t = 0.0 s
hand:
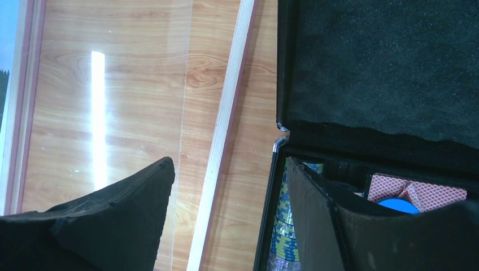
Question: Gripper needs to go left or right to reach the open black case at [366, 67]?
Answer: right

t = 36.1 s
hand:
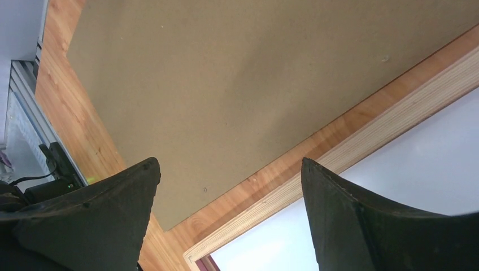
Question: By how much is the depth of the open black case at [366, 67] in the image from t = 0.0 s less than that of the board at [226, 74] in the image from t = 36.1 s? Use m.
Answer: 0.067 metres

